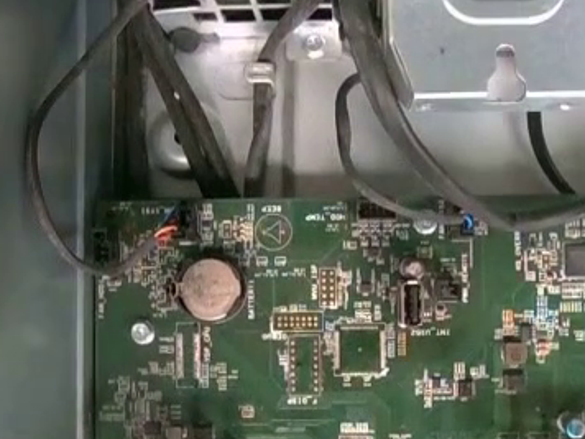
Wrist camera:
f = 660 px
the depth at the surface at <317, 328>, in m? The surface at <317, 328> sits about 0.215 metres away.
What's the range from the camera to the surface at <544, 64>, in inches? I'd estimate 5.3 inches.
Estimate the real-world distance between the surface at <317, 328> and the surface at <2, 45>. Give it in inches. Best guess: 4.8 inches.
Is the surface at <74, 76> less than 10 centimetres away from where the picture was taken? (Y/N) N
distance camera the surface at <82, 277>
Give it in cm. 21.7 centimetres from the camera.
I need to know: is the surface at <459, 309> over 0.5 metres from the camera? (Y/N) N
